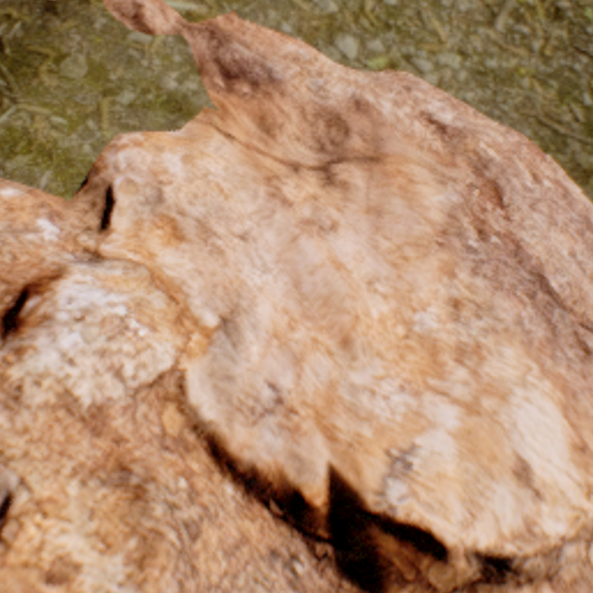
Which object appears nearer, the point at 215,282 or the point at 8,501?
the point at 8,501

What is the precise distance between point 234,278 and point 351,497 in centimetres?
583

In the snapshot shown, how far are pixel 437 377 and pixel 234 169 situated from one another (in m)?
8.02

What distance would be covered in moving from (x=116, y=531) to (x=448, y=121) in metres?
15.6

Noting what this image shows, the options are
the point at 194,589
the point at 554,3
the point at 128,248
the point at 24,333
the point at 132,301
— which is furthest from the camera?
the point at 554,3

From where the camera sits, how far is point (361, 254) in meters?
20.9

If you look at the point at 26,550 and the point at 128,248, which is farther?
the point at 128,248

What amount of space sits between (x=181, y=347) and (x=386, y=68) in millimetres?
12746

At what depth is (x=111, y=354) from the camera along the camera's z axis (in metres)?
16.7

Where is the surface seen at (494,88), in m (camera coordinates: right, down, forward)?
(7.20, -7.57, 25.95)

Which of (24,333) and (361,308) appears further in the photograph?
(361,308)

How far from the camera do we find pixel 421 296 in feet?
68.0

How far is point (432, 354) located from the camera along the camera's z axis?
1989cm

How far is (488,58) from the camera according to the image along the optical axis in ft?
85.8

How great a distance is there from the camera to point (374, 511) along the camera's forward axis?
17511mm

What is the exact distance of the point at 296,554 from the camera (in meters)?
17.3

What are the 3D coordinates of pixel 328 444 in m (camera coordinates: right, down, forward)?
(0.70, 3.12, 17.91)

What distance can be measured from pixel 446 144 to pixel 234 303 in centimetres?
901

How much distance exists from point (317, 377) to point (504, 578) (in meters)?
6.01

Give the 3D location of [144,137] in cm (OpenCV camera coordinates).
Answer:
(-455, -478, 2139)

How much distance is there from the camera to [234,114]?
74.1ft

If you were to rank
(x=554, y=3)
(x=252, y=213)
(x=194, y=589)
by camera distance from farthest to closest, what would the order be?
(x=554, y=3)
(x=252, y=213)
(x=194, y=589)

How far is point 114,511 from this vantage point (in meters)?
15.1
